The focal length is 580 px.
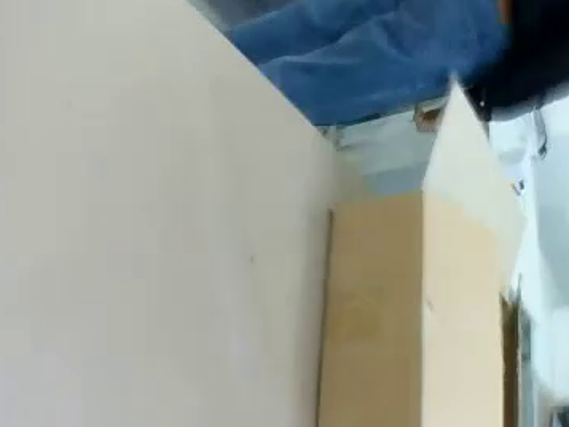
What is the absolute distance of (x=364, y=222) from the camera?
553 millimetres

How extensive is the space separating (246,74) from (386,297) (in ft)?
0.762

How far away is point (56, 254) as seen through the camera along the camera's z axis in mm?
308

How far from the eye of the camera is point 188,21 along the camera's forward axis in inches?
17.42

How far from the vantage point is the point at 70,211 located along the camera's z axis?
322 mm

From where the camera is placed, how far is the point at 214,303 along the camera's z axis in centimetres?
40.8

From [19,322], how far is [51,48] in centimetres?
16.4

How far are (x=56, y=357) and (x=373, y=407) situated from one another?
27.7 cm

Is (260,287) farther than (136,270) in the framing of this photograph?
Yes

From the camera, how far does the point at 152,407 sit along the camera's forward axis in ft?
1.111

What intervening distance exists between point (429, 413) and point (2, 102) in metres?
0.384

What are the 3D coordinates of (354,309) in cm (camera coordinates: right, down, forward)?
(6.3, 8.7, 51.6)

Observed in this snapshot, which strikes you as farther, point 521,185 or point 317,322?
point 521,185

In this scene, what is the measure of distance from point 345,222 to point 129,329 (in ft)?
0.926

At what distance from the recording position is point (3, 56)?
299 mm

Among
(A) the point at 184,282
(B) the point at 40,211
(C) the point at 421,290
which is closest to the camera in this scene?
(B) the point at 40,211

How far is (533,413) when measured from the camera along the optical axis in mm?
1849

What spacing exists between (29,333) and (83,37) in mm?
189

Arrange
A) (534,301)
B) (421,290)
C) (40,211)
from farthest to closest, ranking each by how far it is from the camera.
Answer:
1. (534,301)
2. (421,290)
3. (40,211)

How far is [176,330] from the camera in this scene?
371 mm

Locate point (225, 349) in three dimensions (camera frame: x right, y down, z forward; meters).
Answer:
(-0.044, 0.097, 0.408)

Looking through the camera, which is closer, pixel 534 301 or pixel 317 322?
pixel 317 322

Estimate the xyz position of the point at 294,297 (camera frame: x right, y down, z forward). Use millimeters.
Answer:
(8, 72, 495)
